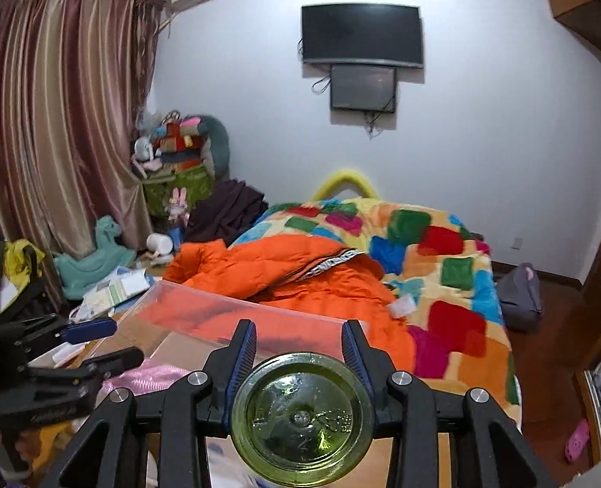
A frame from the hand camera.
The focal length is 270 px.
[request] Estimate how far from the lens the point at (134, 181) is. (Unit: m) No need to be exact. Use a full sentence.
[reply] The estimated depth of the point at (134, 181) from the camera is 1.6m.
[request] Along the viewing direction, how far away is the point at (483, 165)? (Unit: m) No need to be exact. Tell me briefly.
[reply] The depth at the point at (483, 165) is 1.4m.
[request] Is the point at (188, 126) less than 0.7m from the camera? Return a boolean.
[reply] false
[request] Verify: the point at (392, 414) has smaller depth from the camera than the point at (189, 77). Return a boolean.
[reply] true
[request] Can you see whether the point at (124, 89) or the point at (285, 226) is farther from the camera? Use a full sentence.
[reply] In this photo, of the point at (124, 89) and the point at (285, 226), the more distant one is the point at (124, 89).
